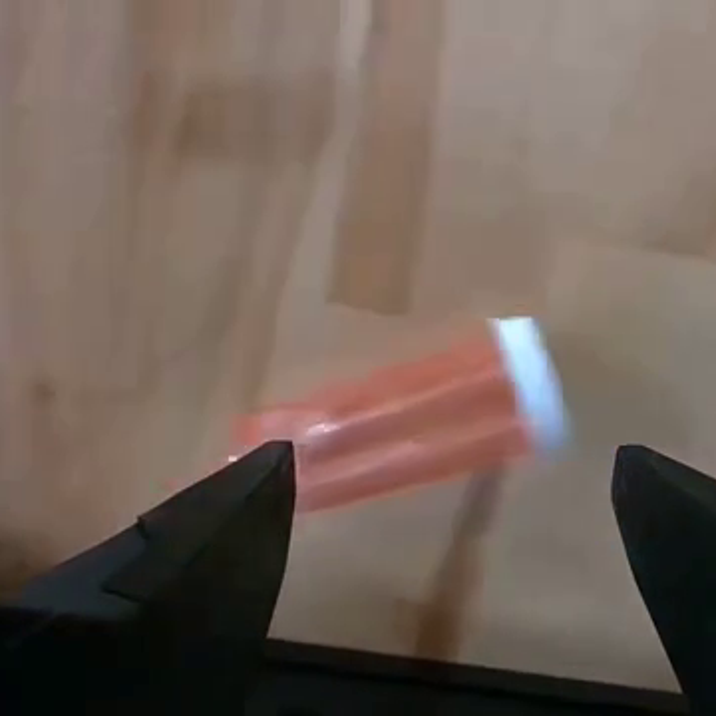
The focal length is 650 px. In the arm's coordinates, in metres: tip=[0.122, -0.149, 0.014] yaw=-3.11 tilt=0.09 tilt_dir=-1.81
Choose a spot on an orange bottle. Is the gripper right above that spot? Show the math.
Orange bottle: pixel (458, 410)
Spot straight below the gripper: (450, 409)
Gap right in the picture ≈ 0.002 m
Gap up in the picture ≈ 0.000 m
Picture right, in the arm's axes = (cos(yaw), sin(yaw)) = (cos(-3.11), sin(-3.11)) = (-1.000, -0.032)
Picture up, in the arm's axes = (-sin(yaw), cos(yaw)) = (0.032, -1.000)
Move = gap right × picture right + gap up × picture up = 0.002 × (-1.000, -0.032) + 0.000 × (0.032, -1.000) = (-0.002, 0.000) m
Target = tip + move = (0.122, -0.149) + (-0.002, 0.000) = (0.120, -0.149) m
Length of the move = √((-0.002)² + 0.000²) = 0.002 m
Lined up (within 0.02 m)? 0.002 < 0.02, so yes
